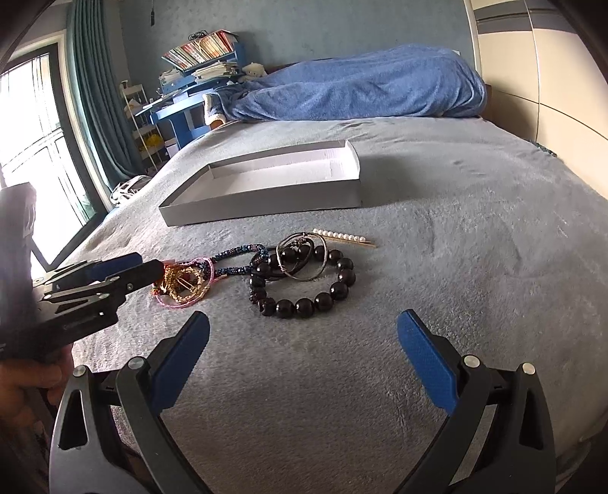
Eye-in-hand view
<question>How much further from the camera does the spot at (333, 82) appear to be than the spot at (433, 189)?</question>
<answer>60.2 centimeters</answer>
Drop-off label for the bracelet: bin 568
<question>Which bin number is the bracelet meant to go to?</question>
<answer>Bin 568</answer>
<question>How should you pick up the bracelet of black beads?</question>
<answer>Close the gripper gently on a few of the beads and lift slowly, so the strand isn't strained and the other jewellery isn't dragged along.</answer>
<question>closer one? the spot at (179, 265) / the blue blanket at (361, 87)</question>
<answer>the spot at (179, 265)</answer>
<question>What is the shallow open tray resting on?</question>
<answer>The tray is resting on the grey cover of the bed.</answer>
<question>Depth difference? the spot at (268, 222) vs. the pearl hairpin at (344, 238).</question>
<answer>5.3 centimeters</answer>
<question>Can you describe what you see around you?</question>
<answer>I see a bedroom with a bed under a grey cover, and a small pile of accessories lies on it near an empty, shallow tray. A second gripper reaches in from the left, held by a hand. Behind are a rumpled blue cloth, a blue desk stacked with books, and a bright window with a teal curtain.</answer>
